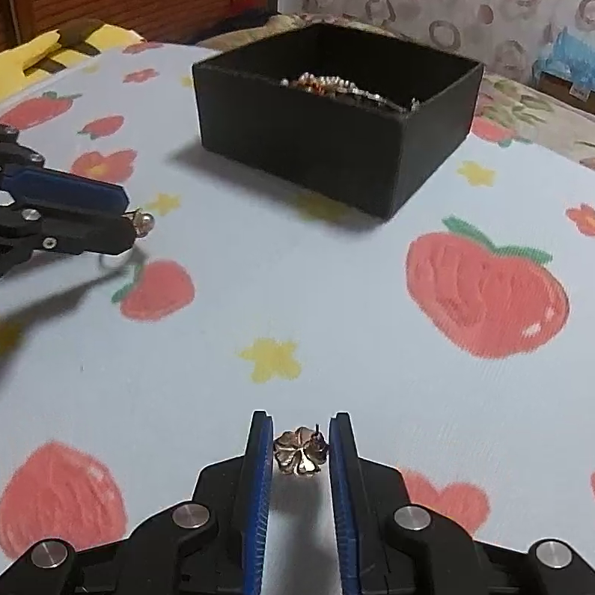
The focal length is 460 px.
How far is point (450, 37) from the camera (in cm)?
174.0
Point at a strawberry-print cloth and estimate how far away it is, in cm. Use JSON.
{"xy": [488, 341], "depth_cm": 17.5}
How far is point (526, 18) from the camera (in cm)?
148.3
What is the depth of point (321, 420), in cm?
15.3
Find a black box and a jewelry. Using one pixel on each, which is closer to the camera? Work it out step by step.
Black box: pixel (367, 156), depth ≈ 20.1 cm
Jewelry: pixel (301, 450), depth ≈ 12.3 cm
Depths: 12.3 < 20.1
Closer: jewelry
